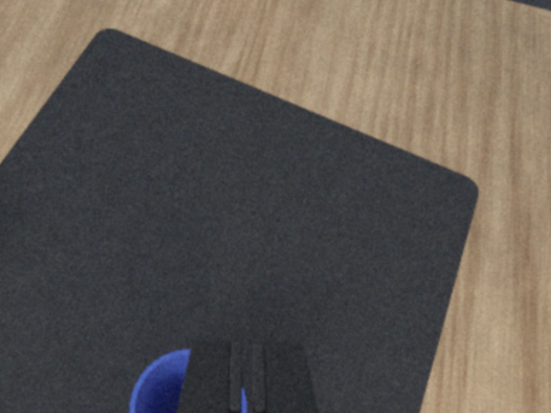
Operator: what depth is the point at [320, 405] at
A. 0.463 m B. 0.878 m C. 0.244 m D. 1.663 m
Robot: A
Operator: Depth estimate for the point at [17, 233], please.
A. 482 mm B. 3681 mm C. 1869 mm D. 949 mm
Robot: A
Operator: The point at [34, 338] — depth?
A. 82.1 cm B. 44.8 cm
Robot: B
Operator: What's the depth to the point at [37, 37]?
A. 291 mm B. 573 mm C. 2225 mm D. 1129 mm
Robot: B
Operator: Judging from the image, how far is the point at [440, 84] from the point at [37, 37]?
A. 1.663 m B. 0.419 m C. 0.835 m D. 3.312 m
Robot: B
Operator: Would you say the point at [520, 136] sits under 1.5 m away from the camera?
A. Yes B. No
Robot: A
